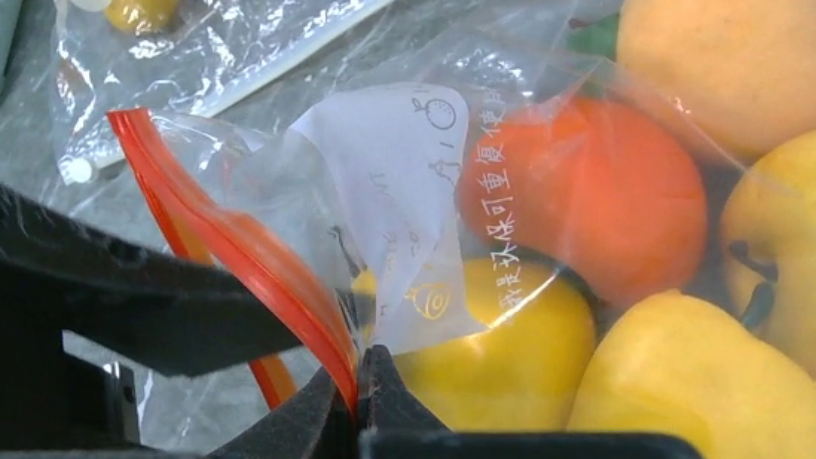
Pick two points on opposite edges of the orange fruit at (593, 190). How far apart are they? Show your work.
True span ≈ 5.7 cm
Opposite edges: (559, 260), (634, 110)
Span in pixels = sqrt((634 - 559)^2 + (260 - 110)^2) = 168 px
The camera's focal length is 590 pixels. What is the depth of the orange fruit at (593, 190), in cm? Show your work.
Depth = focal length * true span / span in pixels = 590 * 5.7 / 168 = 20.0 cm
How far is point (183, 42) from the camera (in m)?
0.356
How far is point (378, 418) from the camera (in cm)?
9.2
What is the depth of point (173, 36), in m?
0.356
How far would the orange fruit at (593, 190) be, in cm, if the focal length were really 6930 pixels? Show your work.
Depth = focal length * true span / span in pixels = 6930 * 5.7 / 168 = 235.1 cm
